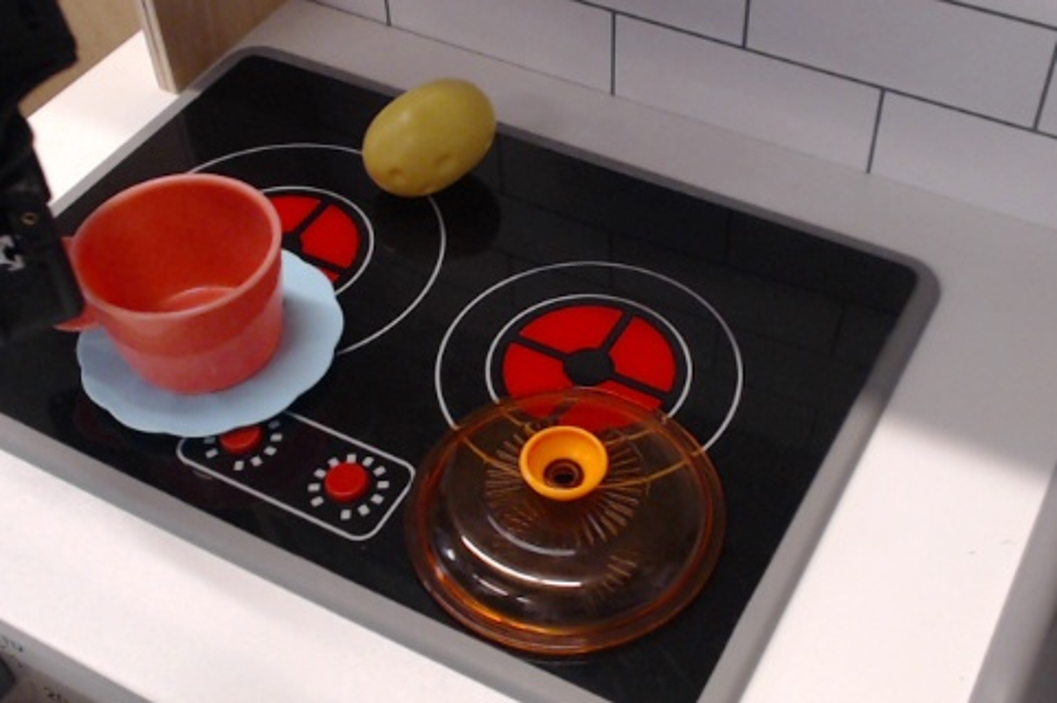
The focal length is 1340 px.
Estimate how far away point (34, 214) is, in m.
0.33
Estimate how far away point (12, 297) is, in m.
0.35
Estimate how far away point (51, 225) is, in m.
0.33
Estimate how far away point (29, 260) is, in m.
0.35
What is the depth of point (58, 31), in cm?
32.9
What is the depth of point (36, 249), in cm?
33.4
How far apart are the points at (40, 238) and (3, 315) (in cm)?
3.3
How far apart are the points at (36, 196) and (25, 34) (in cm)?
4.0
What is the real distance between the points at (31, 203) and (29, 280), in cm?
3.2
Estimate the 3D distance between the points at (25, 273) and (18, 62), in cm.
5.5
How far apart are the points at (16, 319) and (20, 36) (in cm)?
7.7
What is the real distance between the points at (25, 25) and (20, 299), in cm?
7.3
